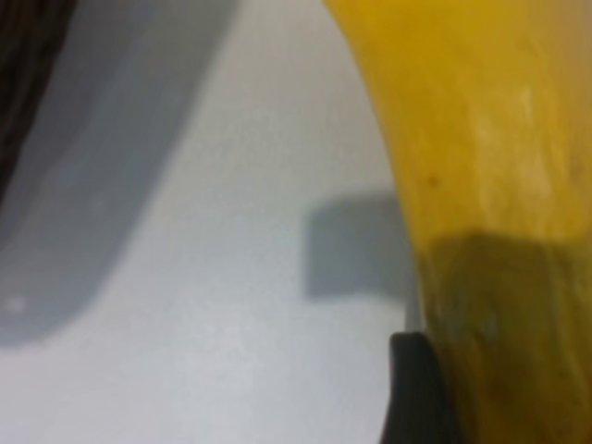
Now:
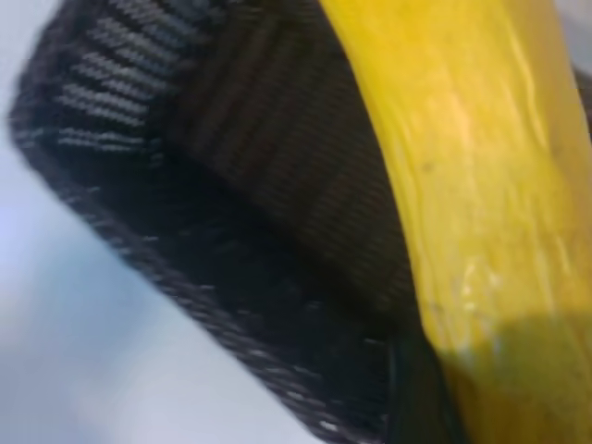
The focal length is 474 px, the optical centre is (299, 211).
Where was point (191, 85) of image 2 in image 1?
out of view
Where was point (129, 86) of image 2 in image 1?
out of view
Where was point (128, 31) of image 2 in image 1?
out of view
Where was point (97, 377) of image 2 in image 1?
out of view
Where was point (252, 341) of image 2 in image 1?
out of view
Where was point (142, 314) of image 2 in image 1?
out of view
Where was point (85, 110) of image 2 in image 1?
out of view
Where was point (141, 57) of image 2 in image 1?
out of view
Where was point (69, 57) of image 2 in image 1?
out of view
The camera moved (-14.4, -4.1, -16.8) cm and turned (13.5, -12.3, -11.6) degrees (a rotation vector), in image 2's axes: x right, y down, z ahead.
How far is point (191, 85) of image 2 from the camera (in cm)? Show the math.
Match in image 1: out of view, so can't triangulate
Depth ≈ 33.1 cm
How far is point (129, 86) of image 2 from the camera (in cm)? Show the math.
Match in image 1: out of view, so can't triangulate
Depth ≈ 30.8 cm
